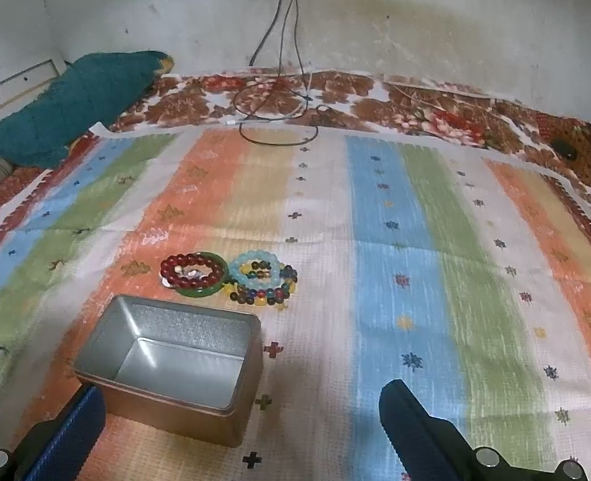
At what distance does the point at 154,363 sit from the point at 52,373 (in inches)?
4.61

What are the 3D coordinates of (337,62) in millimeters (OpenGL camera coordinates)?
(147, 572, -1003)

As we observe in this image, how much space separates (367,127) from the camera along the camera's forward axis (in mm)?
810

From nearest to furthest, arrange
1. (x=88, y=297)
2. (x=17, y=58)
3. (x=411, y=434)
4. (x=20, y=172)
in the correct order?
1. (x=411, y=434)
2. (x=88, y=297)
3. (x=20, y=172)
4. (x=17, y=58)

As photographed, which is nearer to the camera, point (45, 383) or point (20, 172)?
point (45, 383)

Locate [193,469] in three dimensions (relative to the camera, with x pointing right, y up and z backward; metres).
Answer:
(-0.077, -0.179, -0.221)

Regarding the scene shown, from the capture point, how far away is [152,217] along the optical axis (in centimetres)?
49.8

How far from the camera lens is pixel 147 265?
414 mm

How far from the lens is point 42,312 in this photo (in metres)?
0.338

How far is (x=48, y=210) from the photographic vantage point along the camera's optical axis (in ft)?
1.751

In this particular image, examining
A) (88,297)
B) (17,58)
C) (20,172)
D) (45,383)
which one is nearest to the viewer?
(45,383)

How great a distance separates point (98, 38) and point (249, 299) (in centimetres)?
122.8

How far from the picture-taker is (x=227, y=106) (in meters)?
0.884

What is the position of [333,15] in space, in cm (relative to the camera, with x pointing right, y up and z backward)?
(14.1, 70.0, -90.7)

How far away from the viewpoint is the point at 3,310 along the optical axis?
1.106ft

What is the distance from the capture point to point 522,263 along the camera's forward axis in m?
0.450

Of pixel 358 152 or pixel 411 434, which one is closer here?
pixel 411 434

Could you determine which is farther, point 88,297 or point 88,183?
point 88,183

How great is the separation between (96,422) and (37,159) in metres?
0.900

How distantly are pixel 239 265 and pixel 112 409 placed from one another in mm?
229

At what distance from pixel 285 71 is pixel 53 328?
0.985 metres

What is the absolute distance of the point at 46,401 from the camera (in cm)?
24.4

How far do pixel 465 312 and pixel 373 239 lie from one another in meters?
0.158
